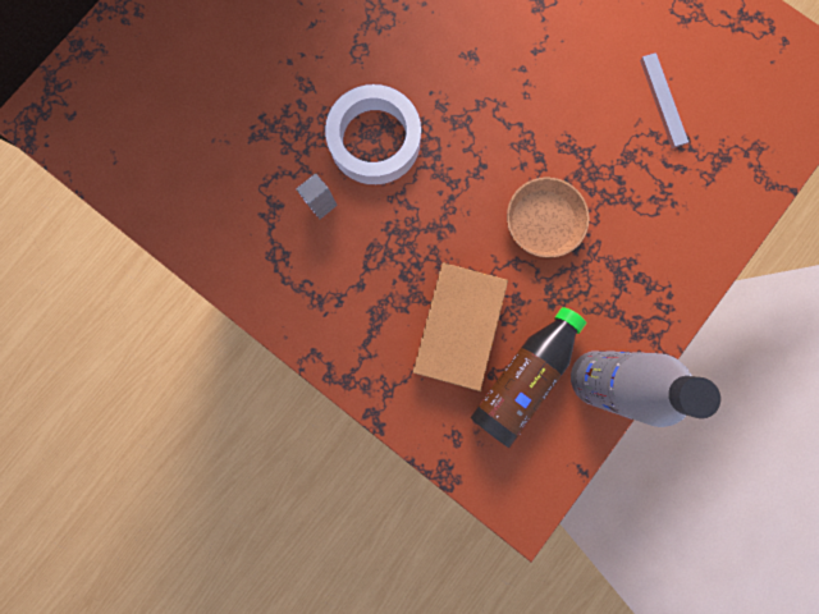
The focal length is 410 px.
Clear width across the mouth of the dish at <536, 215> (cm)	8.7
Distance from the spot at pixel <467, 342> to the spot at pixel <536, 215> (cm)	17.0
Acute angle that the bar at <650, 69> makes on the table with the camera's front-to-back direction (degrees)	16
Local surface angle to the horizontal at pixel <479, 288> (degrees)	0
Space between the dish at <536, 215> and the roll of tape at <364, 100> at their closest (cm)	11.9
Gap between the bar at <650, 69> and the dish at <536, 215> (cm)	13.4
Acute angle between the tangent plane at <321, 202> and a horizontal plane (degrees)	89
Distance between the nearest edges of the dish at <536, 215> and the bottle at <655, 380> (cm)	11.2
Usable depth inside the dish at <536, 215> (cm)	1.5
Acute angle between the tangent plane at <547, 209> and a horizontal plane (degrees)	0
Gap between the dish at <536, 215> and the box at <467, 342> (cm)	4.1
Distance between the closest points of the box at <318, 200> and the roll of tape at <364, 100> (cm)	3.1
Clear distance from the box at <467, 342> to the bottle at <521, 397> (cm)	0.9
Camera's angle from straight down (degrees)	5
